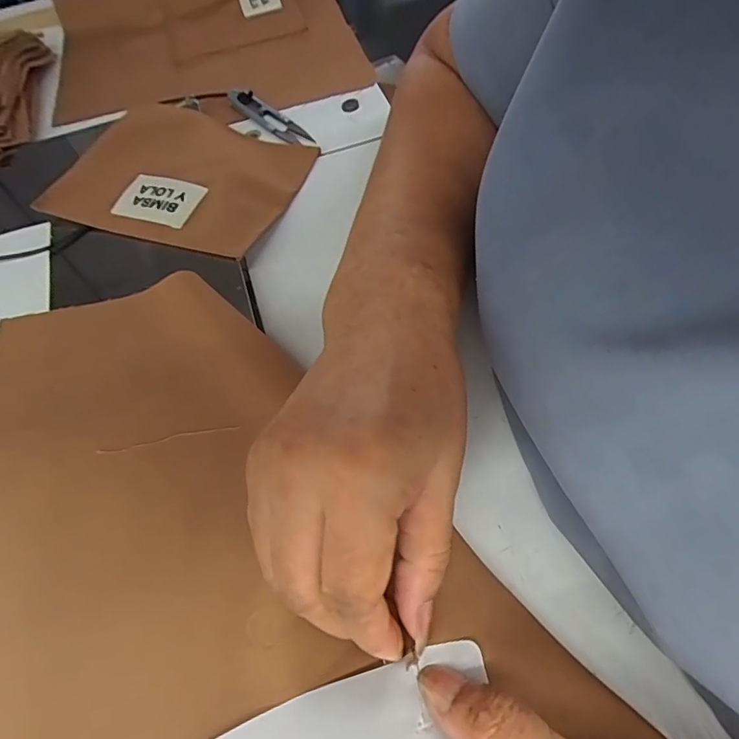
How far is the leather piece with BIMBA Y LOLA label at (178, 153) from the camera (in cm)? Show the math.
Edge pixels: (33, 207), (317, 150)
Real size ~ 22.4 cm
Size in pixels = sqrt((317 - 33)**2 + (207 - 150)**2) = 290 px
Focal length ~ 500 px
Depth = focal length * real size / size in pixels = 500 * 22.4 / 290 = 38.6 cm
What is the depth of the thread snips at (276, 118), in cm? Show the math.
Edge pixels: (230, 92), (301, 142)
Real size ~ 7.6 cm
Size in pixels = sqrt((301 - 230)**2 + (142 - 92)**2) = 87 px
Depth = focal length * real size / size in pixels = 500 * 7.6 / 87 = 43.7 cm
